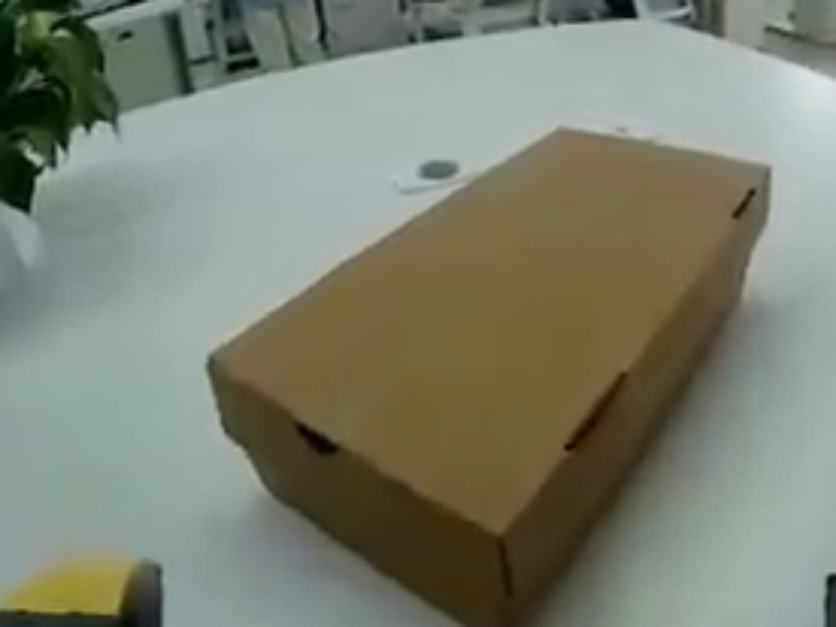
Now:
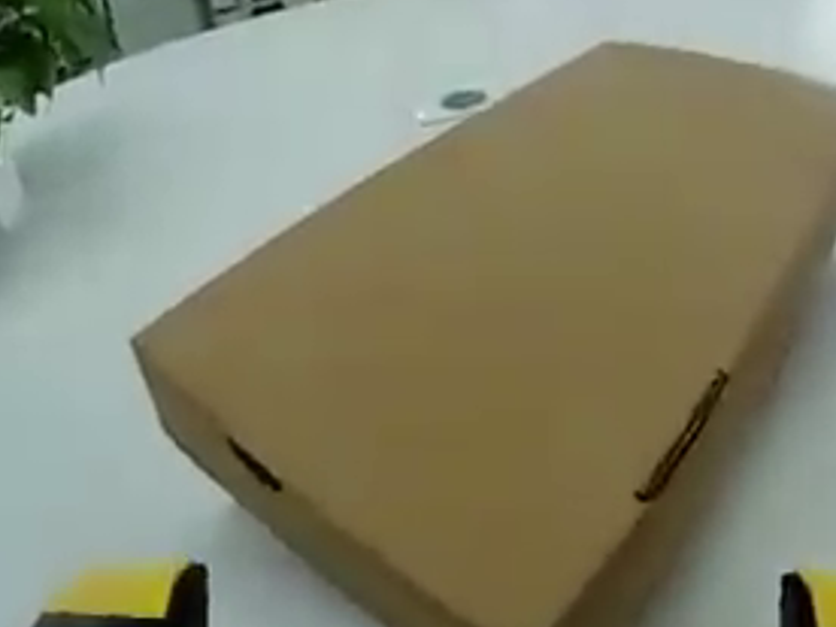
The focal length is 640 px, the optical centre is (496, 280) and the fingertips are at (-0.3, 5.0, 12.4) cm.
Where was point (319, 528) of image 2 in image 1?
[358, 479]
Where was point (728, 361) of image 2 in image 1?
[629, 365]
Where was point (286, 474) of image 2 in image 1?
[344, 439]
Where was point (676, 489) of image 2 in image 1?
[593, 445]
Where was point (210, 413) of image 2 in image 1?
[283, 405]
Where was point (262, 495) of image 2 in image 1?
[308, 467]
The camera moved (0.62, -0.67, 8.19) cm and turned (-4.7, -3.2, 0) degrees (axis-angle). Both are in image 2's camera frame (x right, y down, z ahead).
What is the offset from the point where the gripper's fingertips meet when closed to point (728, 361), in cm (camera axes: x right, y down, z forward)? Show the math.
In image 1: (629, 365)
Lens distortion: too large to triangulate
Estimated depth ≈ 14.1 cm
Right of the camera ≈ 5.4 cm
Down from the camera ≈ 1.9 cm
From the fingertips = (right, down, depth) − fingertips = (5.4, 1.9, 14.1) − (-0.3, 5.0, 12.4) = (5.7, -3.1, 1.7) cm
Between the fingers? no
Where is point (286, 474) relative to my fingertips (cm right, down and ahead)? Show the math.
In image 1: (344, 439)
Lens distortion: significant, but it mostly cancels in the depth
With the camera's turn undone = (344, 439) rotated by (4.7, 3.2, 0) degrees = (384, 383)
Disparity in x = 384 − 286 = 98 px
Pixels from centre = 384 − 496 = -112 px
Depth = (focal length × move right − pixels from centre × move ahead) ÷ disparity = (640 × 0.62 − (-112) × 8.19) ÷ 98 = (396.8 − (-917.28)) ÷ 98 = 1314.08 ÷ 98 = 13.4 cm
Right of the camera ≈ -4.7 cm
Down from the camera ≈ 4.4 cm
From the fingertips = (right, down, depth) − fingertips = (-4.7, 4.4, 13.4) − (-0.3, 5.0, 12.4) = (-4.4, -0.6, 1.0) cm
Between the fingers? maybe
